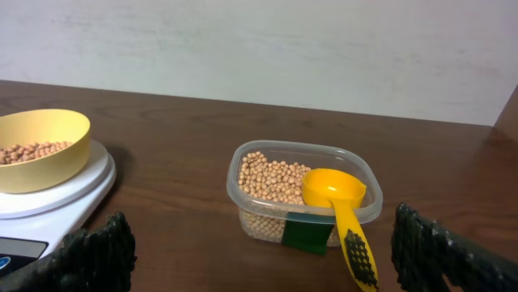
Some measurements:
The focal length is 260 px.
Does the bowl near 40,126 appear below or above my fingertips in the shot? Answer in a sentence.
The bowl near 40,126 appears above the fingertips in the shot.
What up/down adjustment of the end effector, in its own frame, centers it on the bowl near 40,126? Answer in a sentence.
It's 1.7 inches down in the gripper's frame.
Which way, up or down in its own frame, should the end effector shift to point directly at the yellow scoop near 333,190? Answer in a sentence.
It's down in the gripper's frame.
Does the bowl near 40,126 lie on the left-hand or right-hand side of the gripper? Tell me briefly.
Should be left.
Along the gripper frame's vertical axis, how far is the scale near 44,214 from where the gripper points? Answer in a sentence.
It's 4.2 inches down.
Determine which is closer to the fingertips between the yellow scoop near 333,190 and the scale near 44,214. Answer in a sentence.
The yellow scoop is nearer.
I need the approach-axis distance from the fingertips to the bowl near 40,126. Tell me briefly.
About 9.2 inches.
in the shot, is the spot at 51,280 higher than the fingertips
No.
